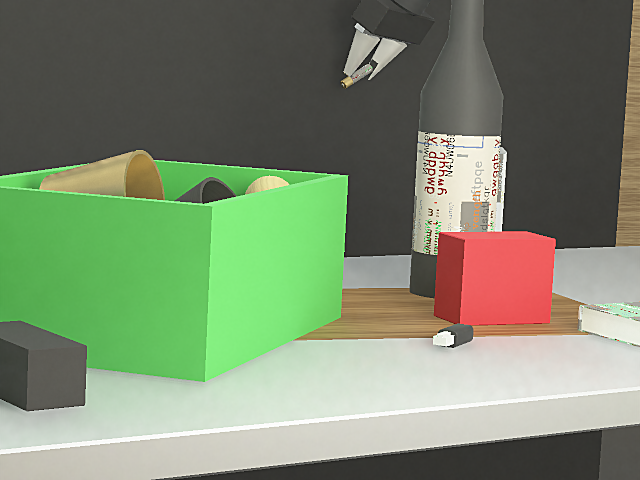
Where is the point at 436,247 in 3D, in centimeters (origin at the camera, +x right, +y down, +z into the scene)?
(10.6, 0.7, 158.4)

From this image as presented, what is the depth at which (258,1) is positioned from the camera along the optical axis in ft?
6.46

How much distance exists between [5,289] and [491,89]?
1.781ft

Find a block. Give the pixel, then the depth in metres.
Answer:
(40, 368), 1.075 metres

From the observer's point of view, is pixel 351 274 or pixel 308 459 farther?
pixel 351 274

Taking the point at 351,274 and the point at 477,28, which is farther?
the point at 351,274

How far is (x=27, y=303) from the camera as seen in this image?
1218 millimetres

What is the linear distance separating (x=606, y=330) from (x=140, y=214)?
1.460ft

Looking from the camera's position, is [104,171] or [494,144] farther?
[494,144]

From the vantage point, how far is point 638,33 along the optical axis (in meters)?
5.01

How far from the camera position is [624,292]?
5.557 feet

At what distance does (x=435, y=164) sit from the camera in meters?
1.58

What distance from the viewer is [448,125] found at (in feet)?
5.14

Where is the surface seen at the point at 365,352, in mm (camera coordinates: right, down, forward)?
(35, 85, 1321)

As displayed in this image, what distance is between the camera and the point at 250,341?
1.26m

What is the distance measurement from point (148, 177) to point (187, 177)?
6.77 inches

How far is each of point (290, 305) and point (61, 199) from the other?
8.70 inches

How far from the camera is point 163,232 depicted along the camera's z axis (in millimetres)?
1179

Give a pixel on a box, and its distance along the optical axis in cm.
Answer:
(494,278), 145.7 cm
